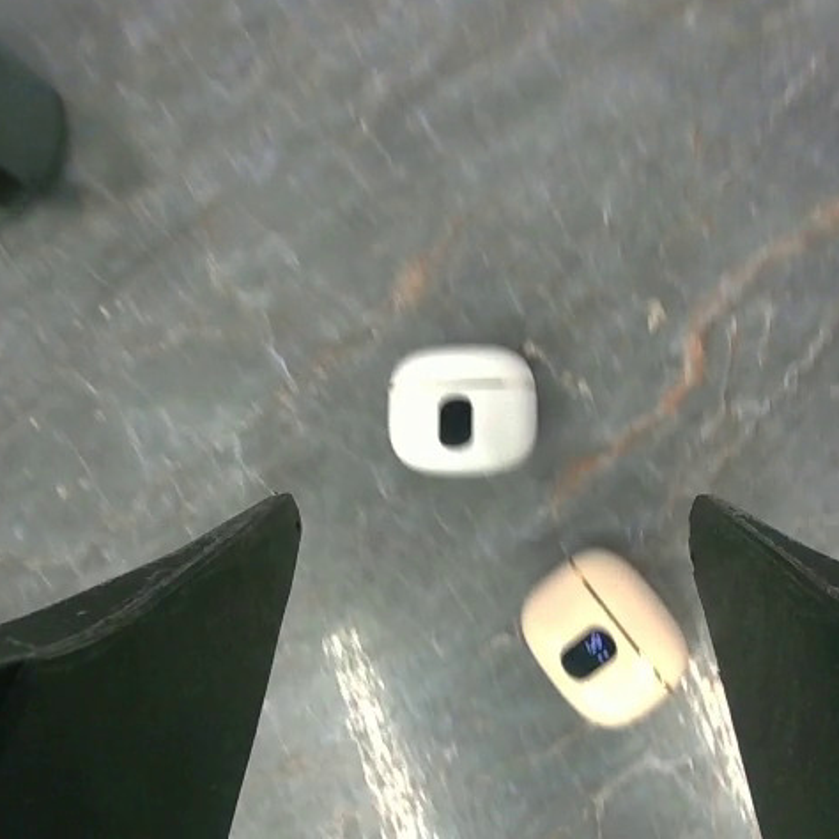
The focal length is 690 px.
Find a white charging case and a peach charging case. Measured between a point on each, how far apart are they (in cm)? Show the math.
White charging case: at (459, 411), depth ≈ 24.1 cm
Peach charging case: at (604, 638), depth ≈ 22.2 cm
Offset in the image plane ≈ 8.7 cm
Depth offset = 24.1 - 22.2 = 1.9 cm
Distance = sqrt(offset in the image plane^2 + depth offset^2) = sqrt(8.7^2 + 1.9^2) = 8.9 cm
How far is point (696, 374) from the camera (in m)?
0.256
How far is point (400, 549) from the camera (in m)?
0.261
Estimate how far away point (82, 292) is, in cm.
29.7
